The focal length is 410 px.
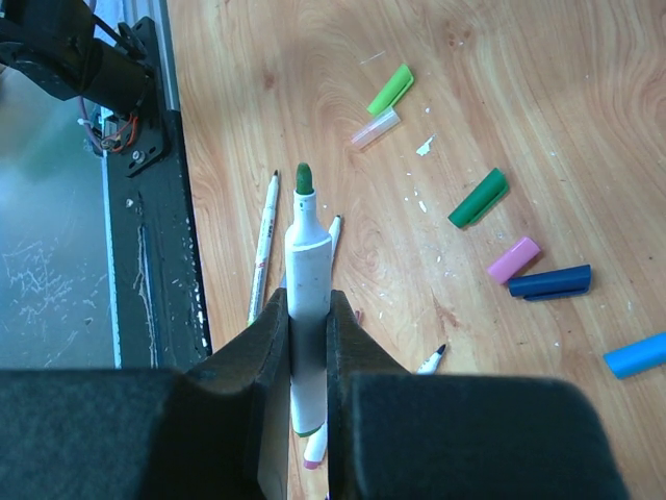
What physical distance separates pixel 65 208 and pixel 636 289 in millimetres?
595

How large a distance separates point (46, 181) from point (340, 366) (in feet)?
2.075

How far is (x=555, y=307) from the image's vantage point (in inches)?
8.89

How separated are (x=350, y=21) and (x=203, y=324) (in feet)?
0.953

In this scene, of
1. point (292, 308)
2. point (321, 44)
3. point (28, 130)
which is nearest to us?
point (292, 308)

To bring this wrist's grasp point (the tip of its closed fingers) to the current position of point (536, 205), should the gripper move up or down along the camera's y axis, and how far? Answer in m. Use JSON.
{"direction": "up", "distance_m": 0.044}

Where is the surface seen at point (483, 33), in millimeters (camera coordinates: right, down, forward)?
(105, -146, 275)

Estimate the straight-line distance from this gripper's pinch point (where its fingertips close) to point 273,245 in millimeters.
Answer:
193

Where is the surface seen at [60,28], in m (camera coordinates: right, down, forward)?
(-0.238, -0.193, 0.354)

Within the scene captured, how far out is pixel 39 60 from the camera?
0.351 m

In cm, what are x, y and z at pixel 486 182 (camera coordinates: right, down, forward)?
(9.6, -3.9, 24.7)

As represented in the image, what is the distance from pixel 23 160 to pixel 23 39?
0.348 m

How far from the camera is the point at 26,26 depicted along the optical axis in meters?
0.336

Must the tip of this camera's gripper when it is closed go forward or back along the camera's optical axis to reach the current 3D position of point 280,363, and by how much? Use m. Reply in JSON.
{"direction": "back", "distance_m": 0.058}

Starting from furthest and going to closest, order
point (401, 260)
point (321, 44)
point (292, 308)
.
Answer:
point (321, 44) → point (401, 260) → point (292, 308)

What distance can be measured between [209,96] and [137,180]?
0.125 metres

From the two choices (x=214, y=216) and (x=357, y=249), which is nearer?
(x=357, y=249)

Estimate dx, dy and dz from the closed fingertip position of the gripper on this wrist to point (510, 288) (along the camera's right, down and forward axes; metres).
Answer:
(0.110, 0.004, 0.082)

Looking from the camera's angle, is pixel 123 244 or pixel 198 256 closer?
pixel 198 256

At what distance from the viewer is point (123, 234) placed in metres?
0.442

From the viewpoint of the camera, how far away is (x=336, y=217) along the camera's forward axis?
0.303 meters

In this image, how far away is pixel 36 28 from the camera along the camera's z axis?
0.341m

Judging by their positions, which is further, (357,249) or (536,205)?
(357,249)

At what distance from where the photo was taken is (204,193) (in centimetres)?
39.1

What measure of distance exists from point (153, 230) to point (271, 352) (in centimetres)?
37.2

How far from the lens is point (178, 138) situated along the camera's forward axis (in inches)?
16.81

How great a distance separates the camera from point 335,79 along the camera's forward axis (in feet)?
1.095
